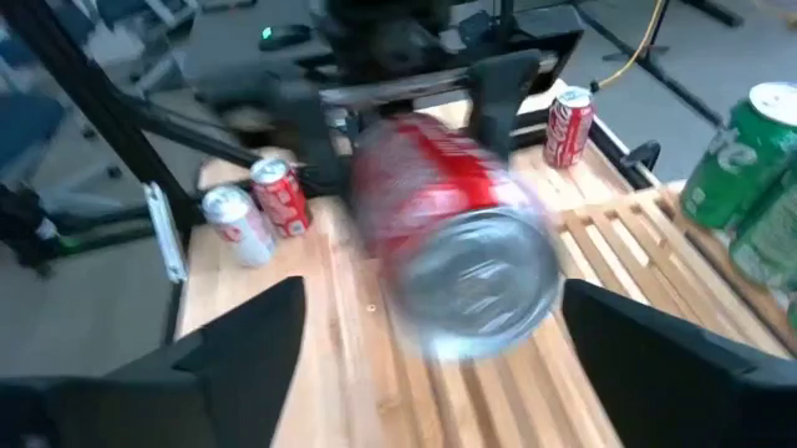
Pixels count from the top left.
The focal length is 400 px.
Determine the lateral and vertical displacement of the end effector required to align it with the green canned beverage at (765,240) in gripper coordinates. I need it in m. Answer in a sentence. To center the green canned beverage at (765,240) on the tool axis, the gripper moves 0.266 meters to the right and 0.065 meters down.
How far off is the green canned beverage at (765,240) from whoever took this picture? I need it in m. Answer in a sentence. The depth at the green canned beverage at (765,240) is 0.308 meters.
